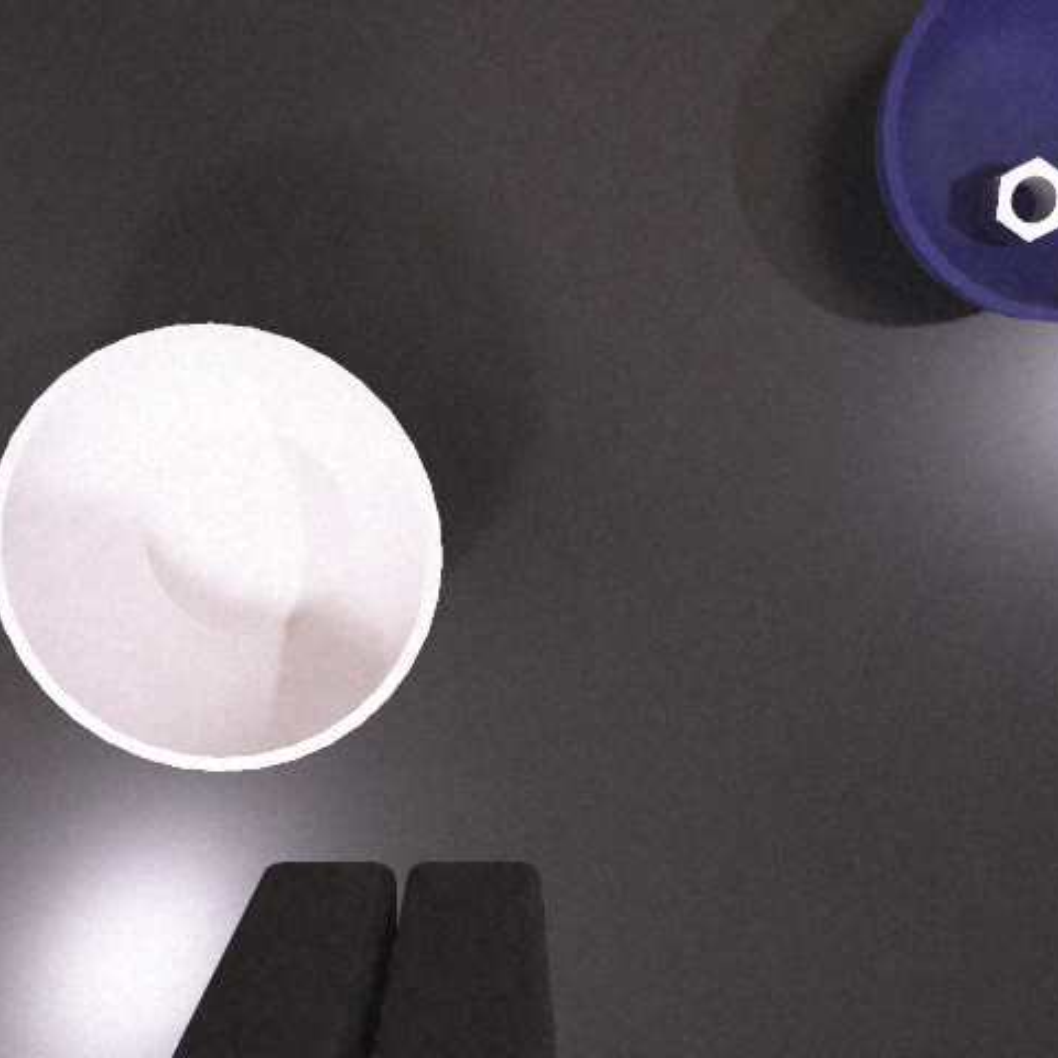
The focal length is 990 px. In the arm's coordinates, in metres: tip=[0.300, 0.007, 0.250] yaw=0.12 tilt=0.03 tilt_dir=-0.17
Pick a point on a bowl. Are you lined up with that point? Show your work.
Bowl: pixel (214, 547)
Spot straight below the gripper: (445, 619)
Error right in the image ≈ -0.055 m
Error up in the image ≈ 0.020 m
Image right, in the arm's axes = (cos(yaw), sin(yaw)) = (cos(0.12), sin(0.12)) = (0.993, 0.120)
Image up, in the arm's axes = (-sin(yaw), cos(yaw)) = (-0.120, 0.993)
Move = error right × image right + error up × image up = -0.055 × (0.993, 0.120) + 0.020 × (-0.120, 0.993) = (-0.057, 0.013) m
Goal = tip + move = (0.300, 0.007) + (-0.057, 0.013) = (0.243, 0.020) m
Length of the move = √((-0.057)² + 0.013²) = 0.058 m
Lined up (within 0.02 m)? 0.058 ≥ 0.02, so no
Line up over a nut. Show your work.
Nut: pixel (1043, 190)
Spot straight below the gripper: (445, 619)
Error right in the image ≈ 0.139 m
Error up in the image ≈ 0.101 m
Image right, in the arm's axes = (cos(yaw), sin(yaw)) = (cos(0.12), sin(0.12)) = (0.993, 0.120)
Image up, in the arm's axes = (-sin(yaw), cos(yaw)) = (-0.120, 0.993)
Move = error right × image right + error up × image up = 0.139 × (0.993, 0.120) + 0.101 × (-0.120, 0.993) = (0.126, 0.117) m
Goal = tip + move = (0.300, 0.007) + (0.126, 0.117) = (0.426, 0.124) m
Length of the move = √(0.126² + 0.117²) = 0.172 m
Lined up before moving (within 0.02 m)? 0.172 ≥ 0.02, so no
